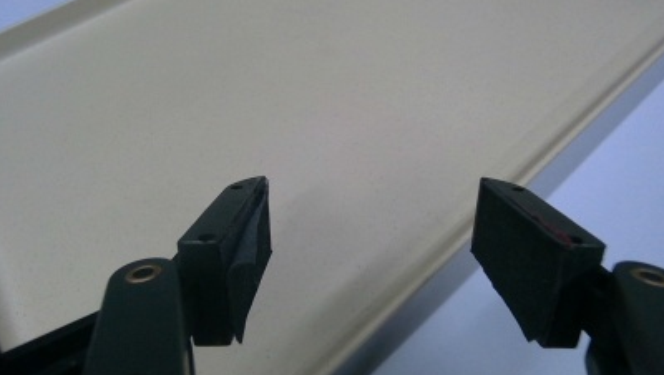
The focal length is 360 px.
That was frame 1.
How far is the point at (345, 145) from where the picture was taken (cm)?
20.5
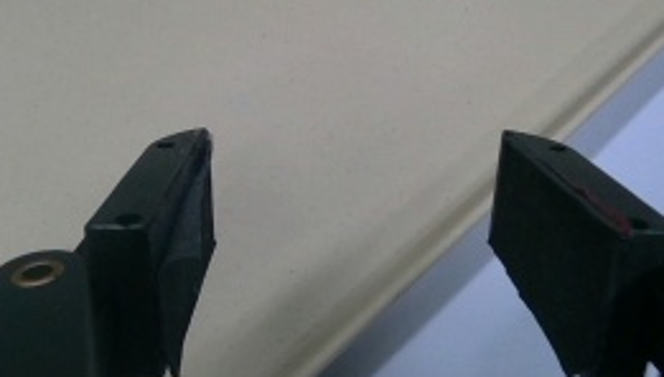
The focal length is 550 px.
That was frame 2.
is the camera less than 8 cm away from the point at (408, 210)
No.
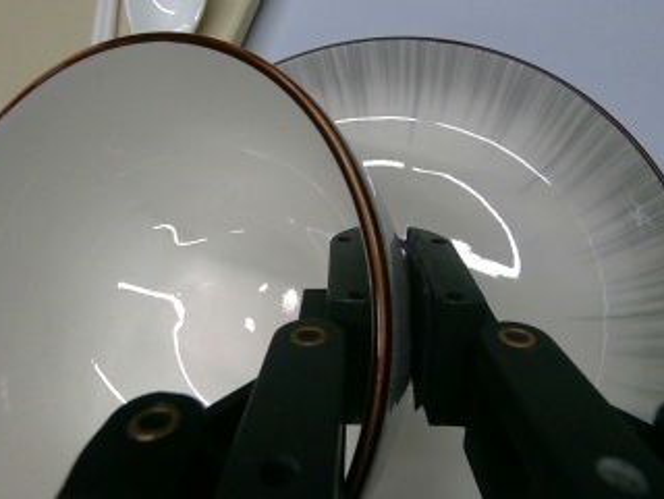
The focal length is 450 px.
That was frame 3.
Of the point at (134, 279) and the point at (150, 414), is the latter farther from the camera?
No.
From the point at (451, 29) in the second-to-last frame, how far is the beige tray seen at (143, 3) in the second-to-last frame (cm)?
13.0
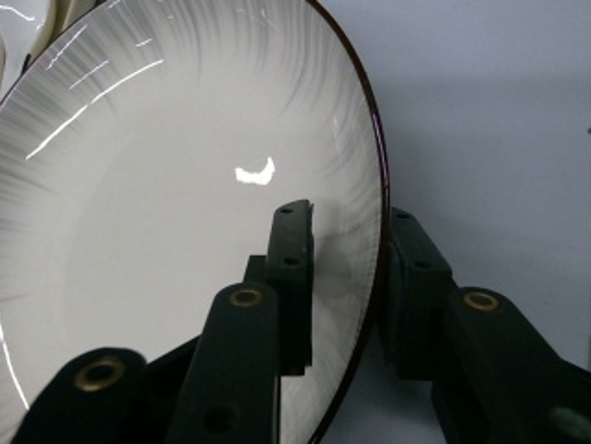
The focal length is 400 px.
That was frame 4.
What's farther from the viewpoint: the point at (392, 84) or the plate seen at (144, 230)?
plate seen at (144, 230)
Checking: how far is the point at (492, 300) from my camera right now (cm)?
6.6
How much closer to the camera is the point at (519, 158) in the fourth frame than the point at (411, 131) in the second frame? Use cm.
7.7
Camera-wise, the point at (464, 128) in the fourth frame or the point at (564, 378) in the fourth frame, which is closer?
point at (564, 378) in the fourth frame
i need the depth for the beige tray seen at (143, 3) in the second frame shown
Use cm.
22.6
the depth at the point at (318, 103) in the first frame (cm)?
22.2
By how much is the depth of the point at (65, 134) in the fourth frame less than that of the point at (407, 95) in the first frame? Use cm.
2.9
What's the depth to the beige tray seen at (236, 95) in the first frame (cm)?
23.2
